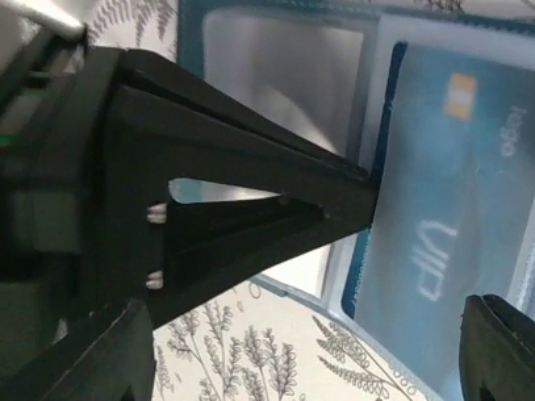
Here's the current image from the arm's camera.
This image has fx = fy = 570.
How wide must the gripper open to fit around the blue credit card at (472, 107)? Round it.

4 cm.

